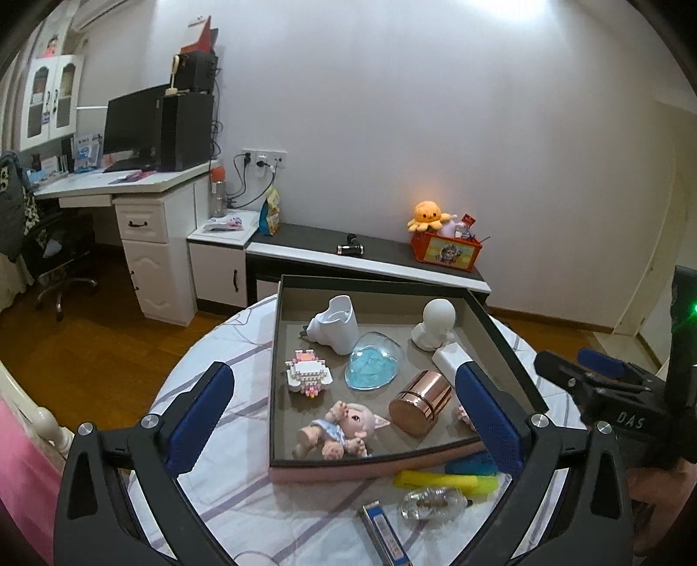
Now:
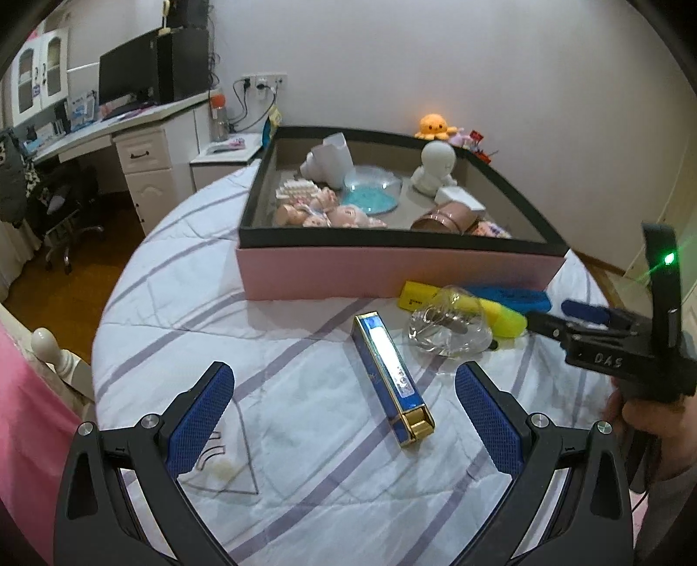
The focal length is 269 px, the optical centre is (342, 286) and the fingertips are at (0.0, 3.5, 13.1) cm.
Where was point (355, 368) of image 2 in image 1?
[361, 536]
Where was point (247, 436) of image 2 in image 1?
out of view
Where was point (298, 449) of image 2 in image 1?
out of view
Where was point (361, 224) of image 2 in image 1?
[368, 431]
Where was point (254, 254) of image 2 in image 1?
[282, 470]
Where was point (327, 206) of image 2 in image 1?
[339, 417]
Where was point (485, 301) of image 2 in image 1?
[463, 478]
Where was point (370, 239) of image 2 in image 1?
[377, 459]
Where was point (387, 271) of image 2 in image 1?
[387, 468]
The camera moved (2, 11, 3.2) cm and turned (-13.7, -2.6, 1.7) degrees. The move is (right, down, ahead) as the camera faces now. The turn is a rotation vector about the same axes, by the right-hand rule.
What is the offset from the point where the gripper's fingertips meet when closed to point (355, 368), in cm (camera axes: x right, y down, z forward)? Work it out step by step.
Match in image 1: (361, 536)
Lens distortion: too large to triangulate
Depth ≈ 15.1 cm
Right of the camera = (x - centre x) * depth / focal length = (355 - 342) * 15.1 / 269 = 0.7 cm
Down from the camera = (y - centre y) * depth / focal length = (368 - 286) * 15.1 / 269 = 4.6 cm
From the fingertips = (right, down, depth) - fingertips = (0.7, 4.6, 15.1) - (0.0, 3.5, 13.1) = (0.7, 1.1, 2.0) cm
Between the fingers? no
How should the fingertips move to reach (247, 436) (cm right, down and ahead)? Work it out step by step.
Match in image 1: out of view, so can't triangulate
Depth ≈ 11.4 cm
Right of the camera ≈ -4.8 cm
Down from the camera ≈ 7.5 cm
From the fingertips = (right, down, depth) - fingertips = (-4.8, 7.5, 11.4) - (0.0, 3.5, 13.1) = (-4.8, 4.0, -1.7) cm
Between the fingers? no
